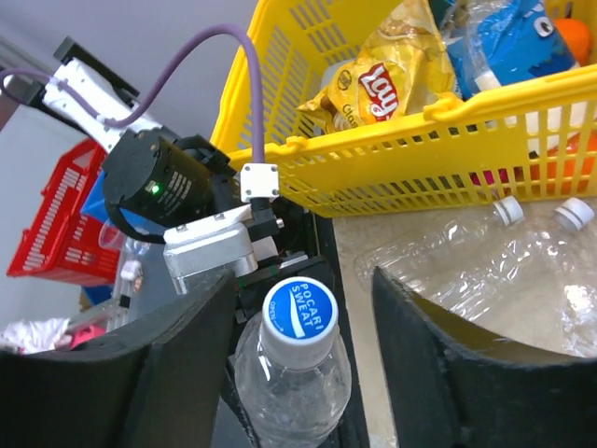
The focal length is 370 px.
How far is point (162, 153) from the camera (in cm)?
23.4
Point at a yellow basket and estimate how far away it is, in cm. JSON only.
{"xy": [454, 154], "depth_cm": 36.5}
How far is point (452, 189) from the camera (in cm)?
44.5
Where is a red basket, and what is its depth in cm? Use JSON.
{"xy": [59, 249], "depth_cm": 98.4}
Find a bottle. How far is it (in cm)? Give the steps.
Position in the image: (427, 251)
Opposite edges: (365, 289), (519, 207)
Apparent size = √((519 − 365)² + (289 − 207)²) = 174 px
Physical size ≈ 22.6 cm
Depth = focal length × physical size / apparent size = 370 × 22.6 / 174 = 48.1 cm
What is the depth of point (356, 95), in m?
0.445
